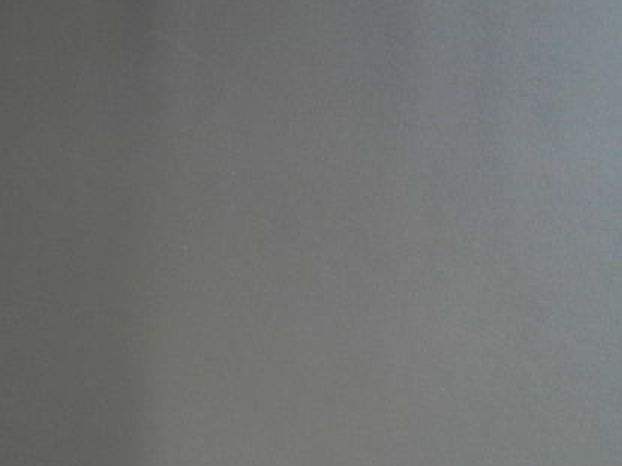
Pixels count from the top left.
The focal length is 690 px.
1. What distance separates the surface at (231, 286) from the camera? Measure in mm.
312
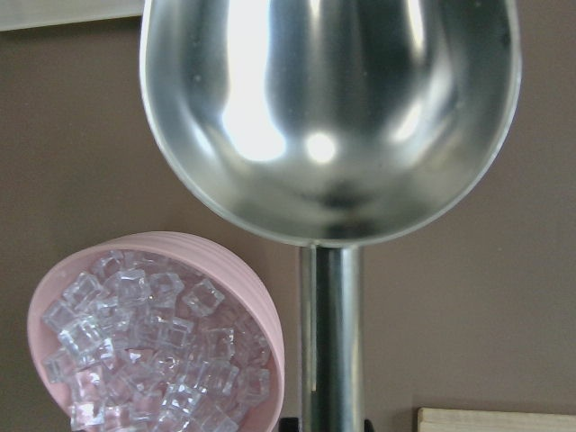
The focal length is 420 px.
2. What distance separates the surface at (251, 19) from the camera? Measure in mm.
127
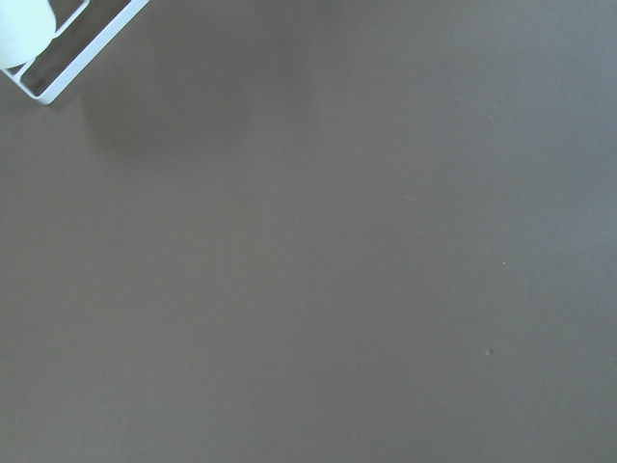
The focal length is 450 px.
3. What distance separates the surface at (228, 132) from the camera? Measure in mm.
350
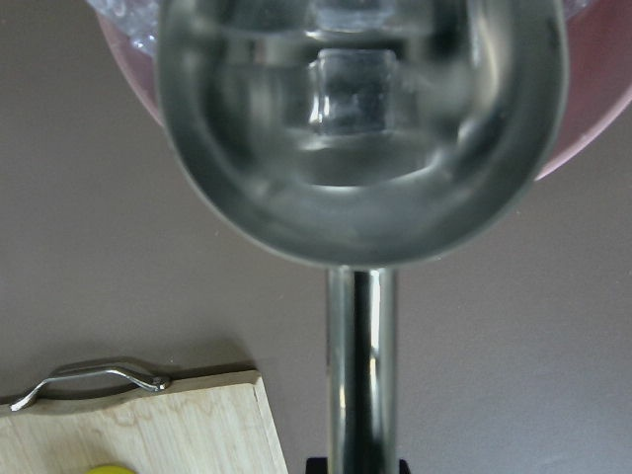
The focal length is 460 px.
4. What distance separates the surface at (56, 287) from the camera? Measure in mm.
297
